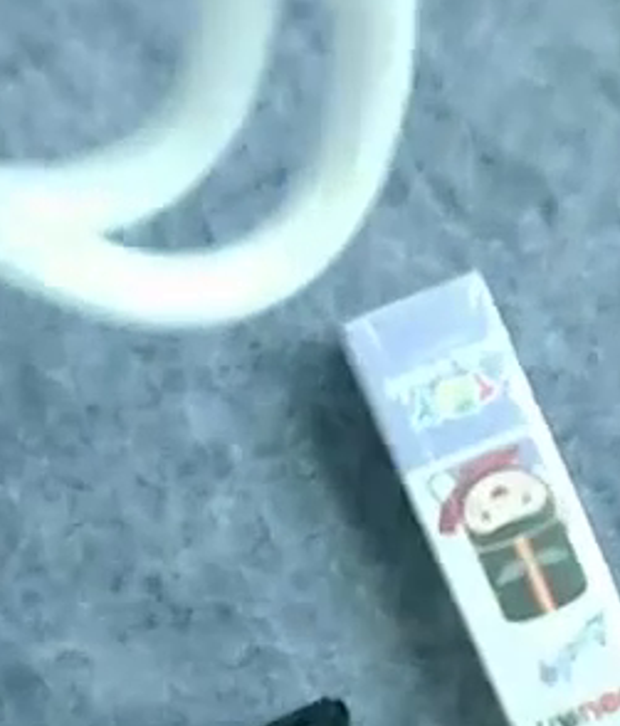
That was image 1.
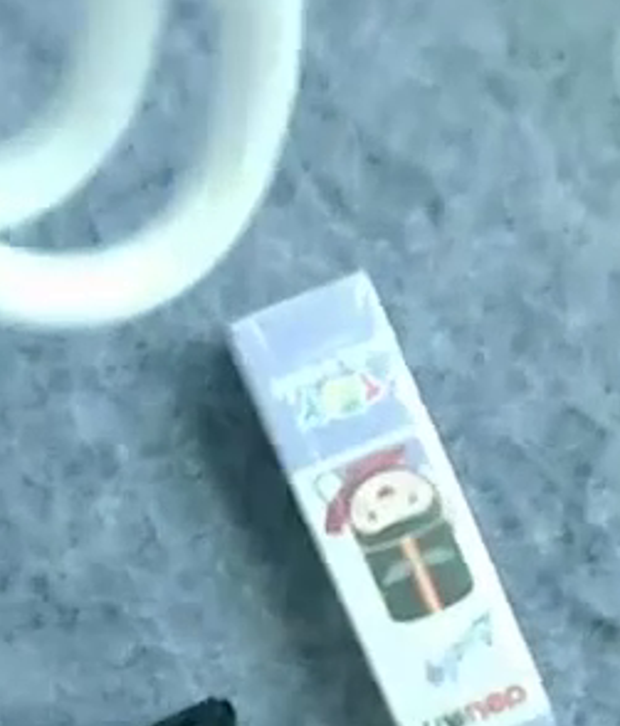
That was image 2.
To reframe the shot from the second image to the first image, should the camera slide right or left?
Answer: left
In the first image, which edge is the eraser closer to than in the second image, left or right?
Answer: right
